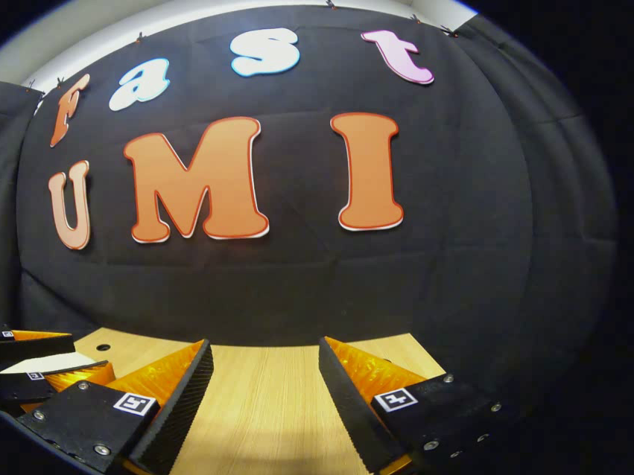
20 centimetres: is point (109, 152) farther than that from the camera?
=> Yes
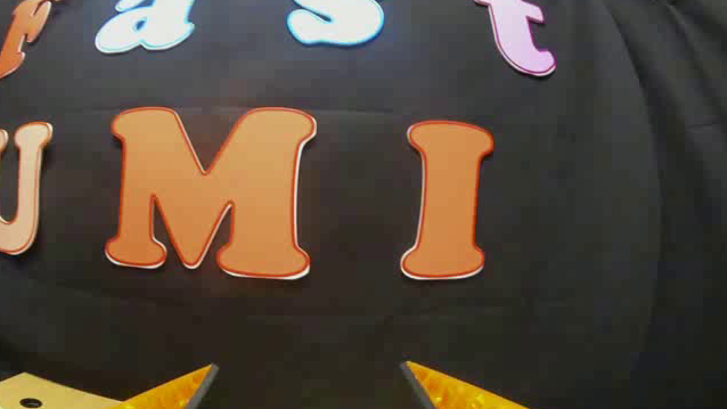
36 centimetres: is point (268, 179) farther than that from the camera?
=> Yes
